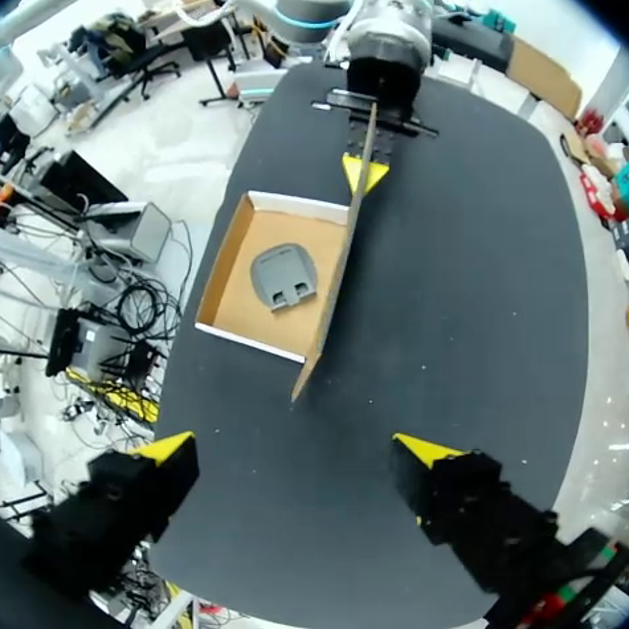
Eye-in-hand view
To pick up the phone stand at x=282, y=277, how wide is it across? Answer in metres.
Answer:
about 0.08 metres
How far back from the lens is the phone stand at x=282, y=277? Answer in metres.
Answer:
about 0.34 metres
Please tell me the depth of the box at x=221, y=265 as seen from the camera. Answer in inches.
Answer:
about 14 inches
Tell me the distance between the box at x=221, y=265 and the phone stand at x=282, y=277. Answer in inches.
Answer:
about 3 inches
